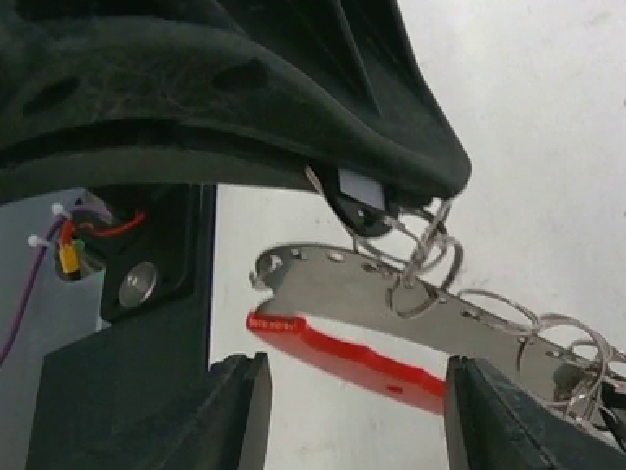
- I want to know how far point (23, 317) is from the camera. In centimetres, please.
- 50.0 cm
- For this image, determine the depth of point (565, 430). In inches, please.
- 3.8 in
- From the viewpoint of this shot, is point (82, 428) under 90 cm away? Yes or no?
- yes
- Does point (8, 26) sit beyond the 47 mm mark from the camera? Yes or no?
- yes
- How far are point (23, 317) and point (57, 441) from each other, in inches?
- 4.8 in
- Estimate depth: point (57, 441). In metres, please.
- 0.409 m
